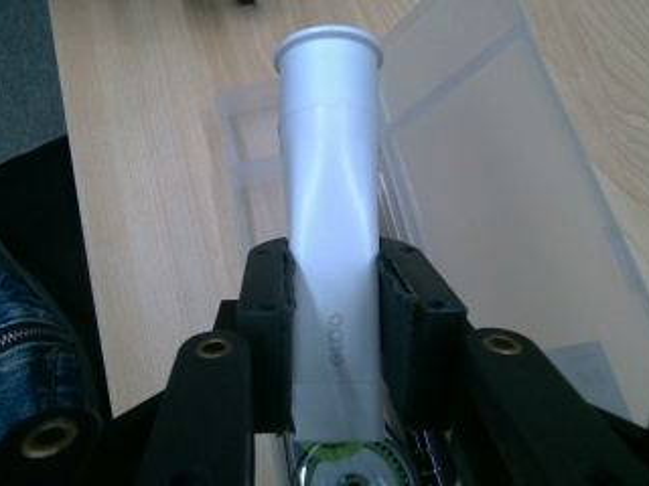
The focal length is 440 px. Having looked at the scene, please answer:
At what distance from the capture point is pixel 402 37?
9.73 inches

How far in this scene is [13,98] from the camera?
94.1 cm

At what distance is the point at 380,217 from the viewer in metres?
0.215

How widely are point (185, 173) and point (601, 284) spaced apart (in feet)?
0.668

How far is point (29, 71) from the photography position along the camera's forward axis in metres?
0.963

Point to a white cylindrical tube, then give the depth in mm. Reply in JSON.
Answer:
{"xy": [329, 203], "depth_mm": 93}

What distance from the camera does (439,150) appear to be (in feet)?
0.743

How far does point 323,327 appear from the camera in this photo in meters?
0.090

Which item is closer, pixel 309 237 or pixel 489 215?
pixel 309 237

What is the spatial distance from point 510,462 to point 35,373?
0.242 m

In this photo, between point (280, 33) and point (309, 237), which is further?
point (280, 33)

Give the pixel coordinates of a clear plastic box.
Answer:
(493,223)

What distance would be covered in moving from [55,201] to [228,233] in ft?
0.546

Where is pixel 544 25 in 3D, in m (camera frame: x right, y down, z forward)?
(0.121, -0.121, 0.251)

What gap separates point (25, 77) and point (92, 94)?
95.9cm

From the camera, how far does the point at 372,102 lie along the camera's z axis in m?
0.103

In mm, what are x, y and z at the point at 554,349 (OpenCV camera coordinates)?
(99, 46, 198)

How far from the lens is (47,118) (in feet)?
3.038

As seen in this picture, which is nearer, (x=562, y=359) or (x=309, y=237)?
(x=309, y=237)
